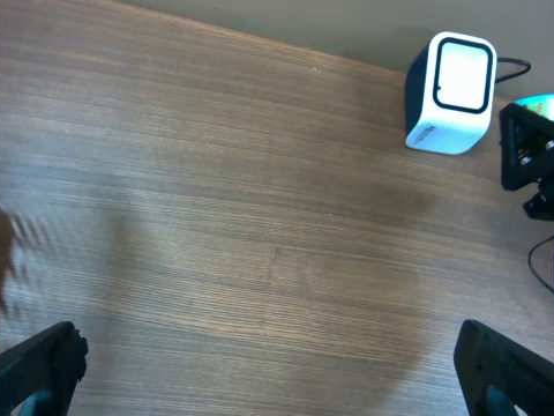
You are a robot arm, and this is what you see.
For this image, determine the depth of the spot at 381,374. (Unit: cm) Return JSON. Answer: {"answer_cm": 39}
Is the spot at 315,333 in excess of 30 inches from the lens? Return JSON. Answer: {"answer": false}
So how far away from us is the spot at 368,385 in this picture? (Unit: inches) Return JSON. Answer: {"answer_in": 15}
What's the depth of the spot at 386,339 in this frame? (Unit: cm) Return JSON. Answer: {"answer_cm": 40}
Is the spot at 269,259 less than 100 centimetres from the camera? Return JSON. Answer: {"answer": true}
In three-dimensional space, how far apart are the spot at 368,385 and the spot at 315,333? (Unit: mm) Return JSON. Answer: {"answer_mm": 75}
